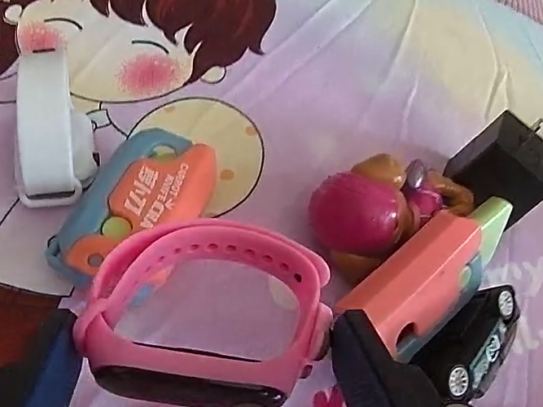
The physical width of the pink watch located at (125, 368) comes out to 59 millimeters.
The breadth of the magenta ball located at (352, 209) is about 35 millimeters.
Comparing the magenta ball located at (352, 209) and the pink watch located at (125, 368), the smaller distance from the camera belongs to the pink watch.
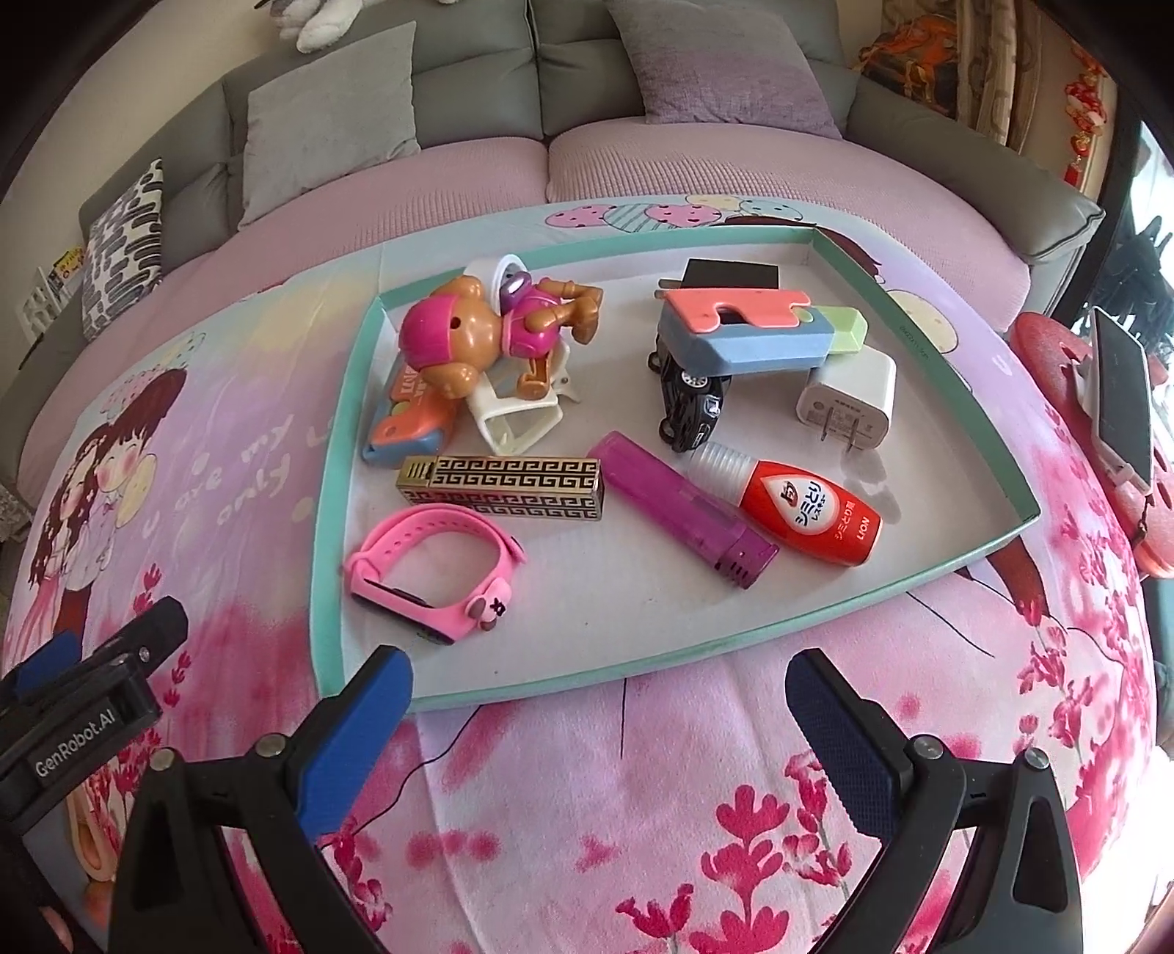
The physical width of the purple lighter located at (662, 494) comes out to 19 millimeters.
